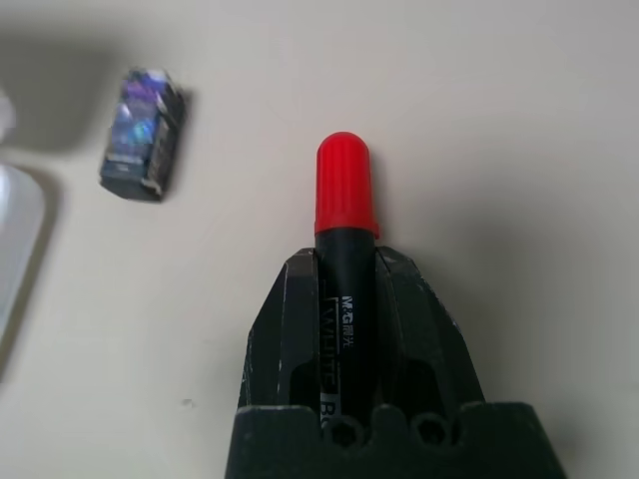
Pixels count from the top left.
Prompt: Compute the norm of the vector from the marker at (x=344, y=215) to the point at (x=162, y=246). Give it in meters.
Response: 0.066

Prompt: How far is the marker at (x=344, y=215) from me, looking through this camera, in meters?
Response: 0.114

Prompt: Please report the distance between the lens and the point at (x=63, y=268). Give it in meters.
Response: 0.136

